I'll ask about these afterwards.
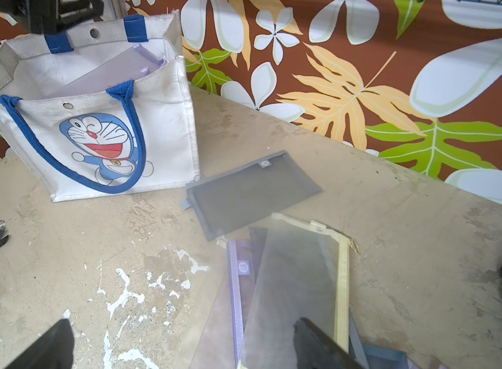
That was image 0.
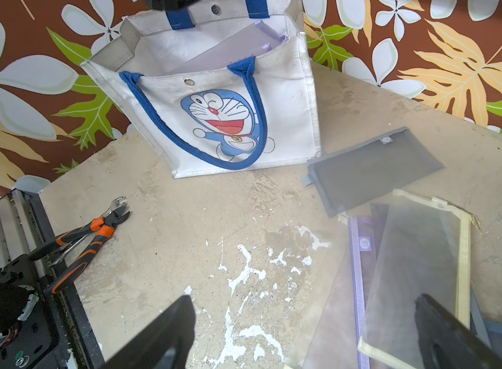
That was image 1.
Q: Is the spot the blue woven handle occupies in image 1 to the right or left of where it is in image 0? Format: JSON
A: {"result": "right"}
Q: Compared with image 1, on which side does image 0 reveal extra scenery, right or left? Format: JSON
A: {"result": "right"}
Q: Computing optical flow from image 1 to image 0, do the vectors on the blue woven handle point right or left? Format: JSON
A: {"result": "left"}
